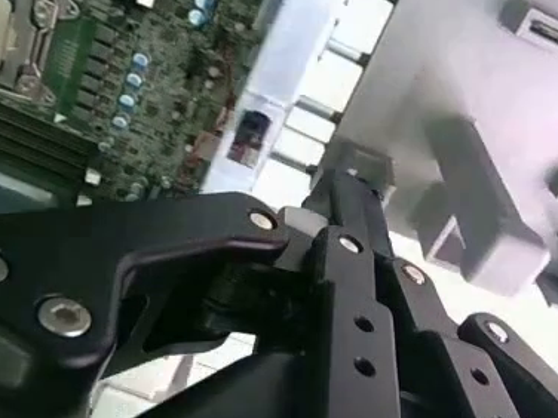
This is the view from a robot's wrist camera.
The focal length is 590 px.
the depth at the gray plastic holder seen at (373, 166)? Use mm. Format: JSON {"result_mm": 366}
